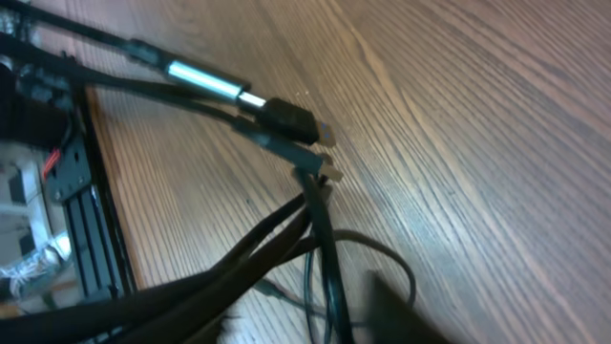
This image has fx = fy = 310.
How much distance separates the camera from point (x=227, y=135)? 14.4 in
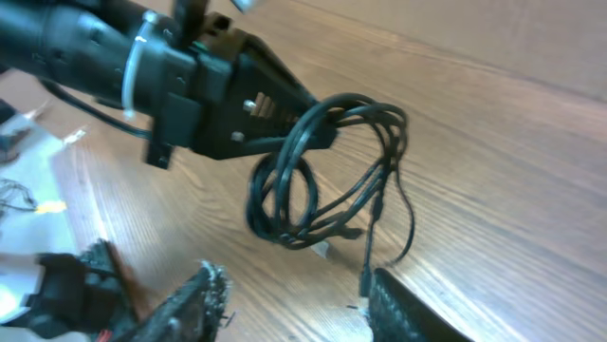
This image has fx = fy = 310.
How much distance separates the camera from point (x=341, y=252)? 17.7 in
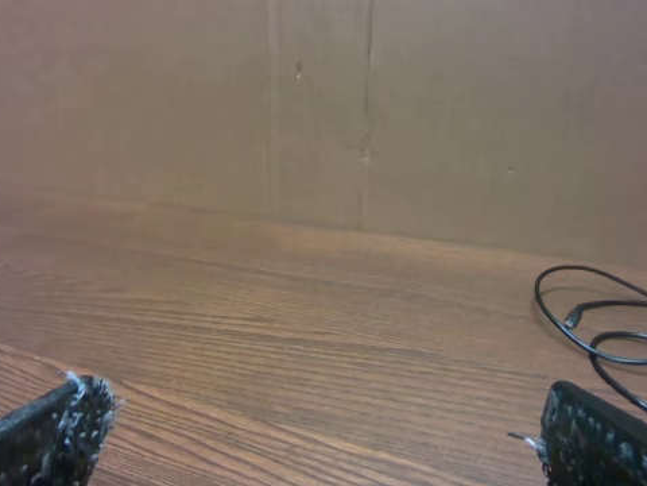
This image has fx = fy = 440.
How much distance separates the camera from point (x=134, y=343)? 16.4 in
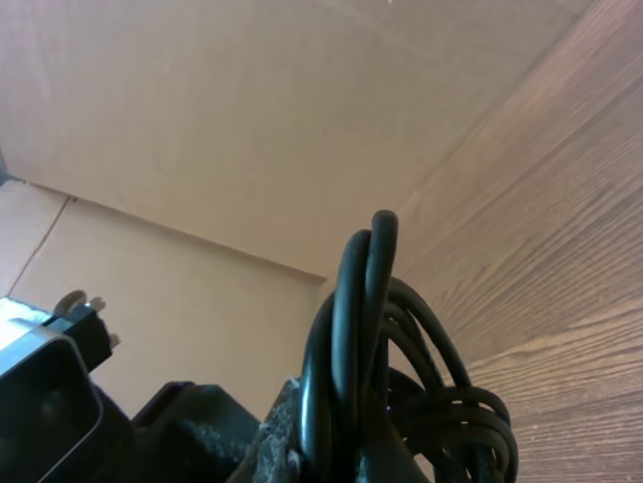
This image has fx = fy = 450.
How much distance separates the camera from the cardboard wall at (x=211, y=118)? 31.1 in
